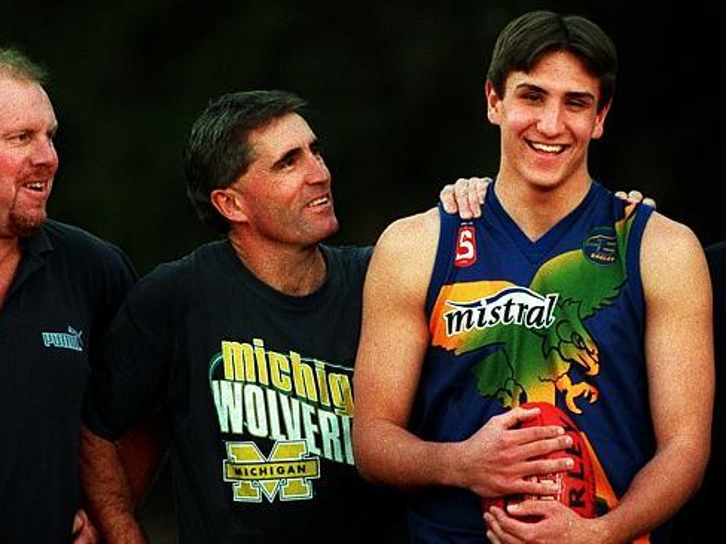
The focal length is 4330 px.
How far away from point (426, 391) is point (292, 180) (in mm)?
1503

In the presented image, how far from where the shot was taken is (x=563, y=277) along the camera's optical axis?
10.2m

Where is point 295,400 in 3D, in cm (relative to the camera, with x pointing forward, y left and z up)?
(1128, 18, -34)

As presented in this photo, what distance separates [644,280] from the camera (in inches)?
399

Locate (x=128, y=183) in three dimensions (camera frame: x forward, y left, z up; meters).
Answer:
(22.86, 1.24, 0.47)

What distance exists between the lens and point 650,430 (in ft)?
33.4

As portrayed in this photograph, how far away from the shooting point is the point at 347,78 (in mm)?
22314

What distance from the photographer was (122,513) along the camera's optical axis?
11.4 meters

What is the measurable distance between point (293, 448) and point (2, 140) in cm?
110

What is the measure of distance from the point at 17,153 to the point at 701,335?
6.48ft

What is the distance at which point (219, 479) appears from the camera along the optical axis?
11.2 meters

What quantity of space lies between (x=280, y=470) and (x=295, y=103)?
4.15 feet

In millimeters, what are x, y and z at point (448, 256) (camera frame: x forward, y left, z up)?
(10295, -203, 37)

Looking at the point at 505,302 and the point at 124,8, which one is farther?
the point at 124,8

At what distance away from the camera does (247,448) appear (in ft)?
36.7

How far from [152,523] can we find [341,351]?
1168cm

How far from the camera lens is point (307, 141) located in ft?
38.8

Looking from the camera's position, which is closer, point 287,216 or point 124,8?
point 287,216

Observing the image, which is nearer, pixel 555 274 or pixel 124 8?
pixel 555 274

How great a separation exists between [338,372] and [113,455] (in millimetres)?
634

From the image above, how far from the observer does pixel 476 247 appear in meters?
10.3
